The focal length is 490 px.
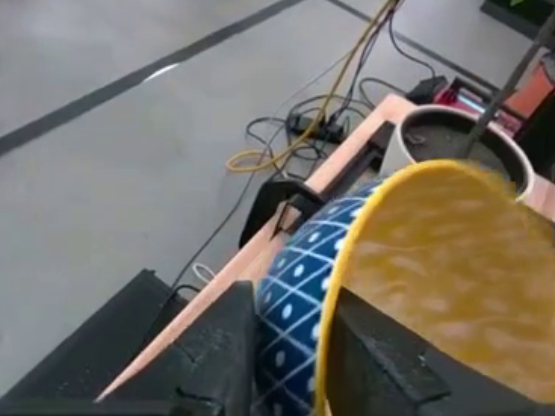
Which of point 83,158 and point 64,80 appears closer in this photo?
point 83,158

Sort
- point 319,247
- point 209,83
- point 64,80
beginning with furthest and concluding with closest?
1. point 209,83
2. point 64,80
3. point 319,247

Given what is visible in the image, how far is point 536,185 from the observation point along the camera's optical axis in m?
0.698

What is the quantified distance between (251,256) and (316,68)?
2.010 m

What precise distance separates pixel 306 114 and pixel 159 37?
0.761 m

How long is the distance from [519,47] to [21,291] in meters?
3.067

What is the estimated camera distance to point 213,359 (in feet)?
0.225

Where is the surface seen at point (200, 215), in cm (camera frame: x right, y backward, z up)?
(-25.4, -159.0, -2.5)

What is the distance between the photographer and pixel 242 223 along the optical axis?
162.0cm

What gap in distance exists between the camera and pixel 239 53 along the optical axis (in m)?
2.273

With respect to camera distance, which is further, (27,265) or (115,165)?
(115,165)

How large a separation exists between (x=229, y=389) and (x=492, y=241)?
115 mm

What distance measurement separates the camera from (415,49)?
2.752 m

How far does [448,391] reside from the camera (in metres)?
0.062

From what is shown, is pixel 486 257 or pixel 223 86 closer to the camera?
pixel 486 257

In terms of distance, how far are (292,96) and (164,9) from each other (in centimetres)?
79.4

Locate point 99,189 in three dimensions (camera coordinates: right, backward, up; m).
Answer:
(-0.578, -1.547, 0.059)

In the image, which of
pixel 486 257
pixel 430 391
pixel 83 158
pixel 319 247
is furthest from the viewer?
pixel 83 158

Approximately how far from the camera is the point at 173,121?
184.7 centimetres

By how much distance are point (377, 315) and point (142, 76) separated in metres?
2.050

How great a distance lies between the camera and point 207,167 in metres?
1.739

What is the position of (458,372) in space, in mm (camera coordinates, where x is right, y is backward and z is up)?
(24, -67, -22)

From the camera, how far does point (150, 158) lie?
1699 mm
